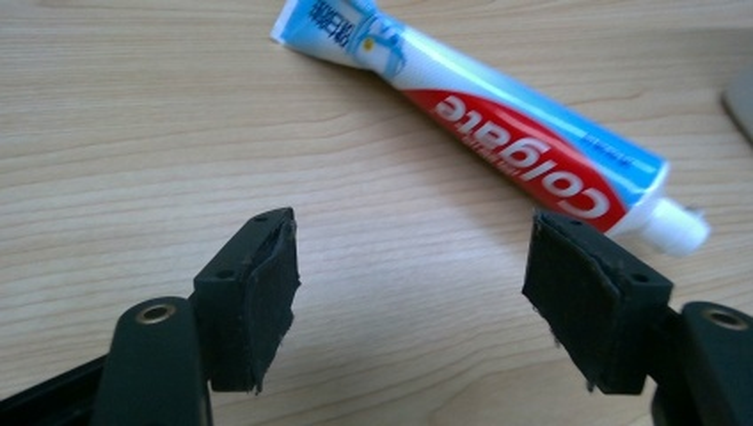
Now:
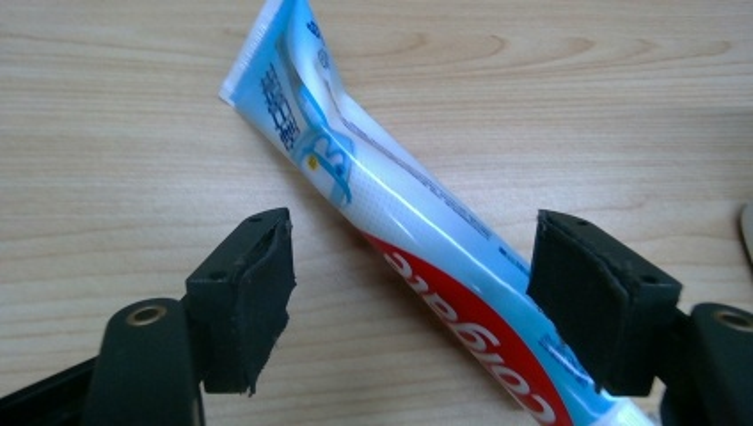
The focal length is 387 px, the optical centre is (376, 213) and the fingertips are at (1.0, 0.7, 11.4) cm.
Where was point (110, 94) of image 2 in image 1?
[178, 41]
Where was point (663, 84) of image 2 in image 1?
[635, 15]
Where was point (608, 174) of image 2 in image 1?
[605, 76]
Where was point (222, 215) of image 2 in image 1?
[285, 117]
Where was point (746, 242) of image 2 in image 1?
[734, 116]
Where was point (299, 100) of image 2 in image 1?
[351, 2]
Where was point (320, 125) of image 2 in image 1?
[372, 11]
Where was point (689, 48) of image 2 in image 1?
out of view
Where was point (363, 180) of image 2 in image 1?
[415, 48]
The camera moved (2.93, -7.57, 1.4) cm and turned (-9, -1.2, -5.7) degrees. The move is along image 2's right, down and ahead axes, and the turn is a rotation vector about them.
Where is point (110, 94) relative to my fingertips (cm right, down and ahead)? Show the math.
In image 1: (178, 41)
Lens distortion: small
Corrected for the turn = (178, 41) rotated by (9, 1.2, 5.7) degrees = (193, -56)
Disparity in y = -56 − 94 = -150 px
Pixels from centre = -56 − 213 = -269 px
Depth = (focal length × move down − pixels from centre × move ahead) / disparity = (387 × (-7.57) − (-269) × 1.4) / (-150) = (-2929.59 − (-376.6)) / (-150) = -2552.99 / (-150) = 17.0 cm
Right of the camera = (x − centre x) × depth / focal length = (110 − 376) × 17.0 / 387 = -11.7 cm
Down from the camera = (y − centre y) × depth / focal length = (94 − 213) × 17.0 / 387 = -5.2 cm
Offset = (right, down, depth) − fingertips = (-11.7, -5.2, 17.0) − (1.0, 0.7, 11.4) = (-12.7, -5.9, 5.6) cm
Would closing now pinch that exact spot? no
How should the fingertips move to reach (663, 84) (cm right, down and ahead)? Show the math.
In image 1: (635, 15)
Lens distortion: small
Corrected for the turn = (635, 15) rotated by (9, 1.2, 5.7) degrees = (697, -41)
Disparity in y = -41 − 84 = -125 px
Pixels from centre = -41 − 213 = -254 px
Depth = (focal length × move down − pixels from centre × move ahead) / disparity = (387 × (-7.57) − (-254) × 1.4) / (-125) = (-2929.59 − (-355.6)) / (-125) = -2573.99 / (-125) = 20.6 cm
Right of the camera ≈ 15.4 cm
Down from the camera ≈ -7.0 cm
Offset = (right, down, depth) − fingertips = (15.4, -7.0, 20.6) − (1.0, 0.7, 11.4) = (14.4, -7.7, 9.2) cm
Would closing now pinch that exact spot? no
